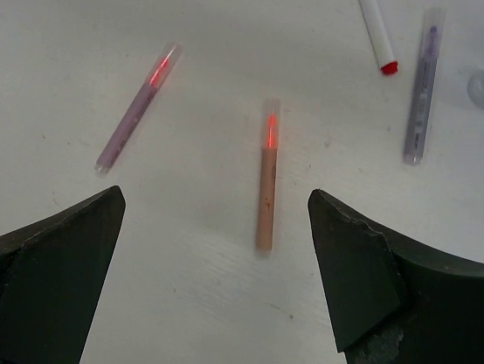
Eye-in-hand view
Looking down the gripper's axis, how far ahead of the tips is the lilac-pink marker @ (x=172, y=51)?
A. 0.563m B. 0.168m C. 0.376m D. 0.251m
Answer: B. 0.168m
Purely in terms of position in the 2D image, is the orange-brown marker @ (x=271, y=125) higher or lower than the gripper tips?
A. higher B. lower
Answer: A. higher
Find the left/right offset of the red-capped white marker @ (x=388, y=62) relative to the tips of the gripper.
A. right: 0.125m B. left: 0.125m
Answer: A. right: 0.125m
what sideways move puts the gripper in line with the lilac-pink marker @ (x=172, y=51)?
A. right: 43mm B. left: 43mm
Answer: B. left: 43mm
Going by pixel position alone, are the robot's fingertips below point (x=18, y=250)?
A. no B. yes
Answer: A. no
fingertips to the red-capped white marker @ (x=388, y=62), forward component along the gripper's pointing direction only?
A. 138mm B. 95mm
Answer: A. 138mm
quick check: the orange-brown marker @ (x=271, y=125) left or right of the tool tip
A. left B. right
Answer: B. right
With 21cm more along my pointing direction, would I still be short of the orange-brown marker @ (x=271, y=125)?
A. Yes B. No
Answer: B. No
